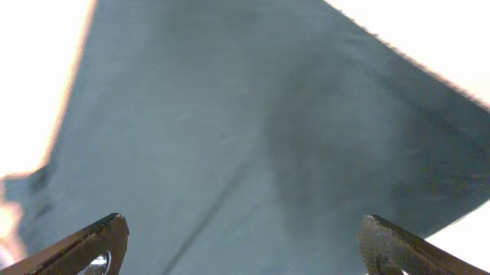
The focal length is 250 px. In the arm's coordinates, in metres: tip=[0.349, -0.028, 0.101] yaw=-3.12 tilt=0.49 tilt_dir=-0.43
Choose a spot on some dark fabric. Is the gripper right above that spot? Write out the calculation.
Dark fabric: at (257, 129)
Where the gripper would land: (305, 154)
Offset right in the image: about -0.041 m
Offset up in the image: about 0.016 m
Image right, in the arm's axes = (cos(yaw), sin(yaw)) = (cos(-3.12), sin(-3.12)) = (-1.000, -0.022)
Image up, in the arm's axes = (-sin(yaw), cos(yaw)) = (0.022, -1.000)
Move = offset right * image right + offset up * image up = -0.041 * (-1.000, -0.022) + 0.016 * (0.022, -1.000) = (0.041, -0.015) m
New position = tip + move = (0.349, -0.028) + (0.041, -0.015) = (0.390, -0.043) m
Distance to move = sqrt(0.041^2 + (-0.015)^2) = 0.044 m
Lined up (within 0.02 m)? 0.044 >= 0.02, so no
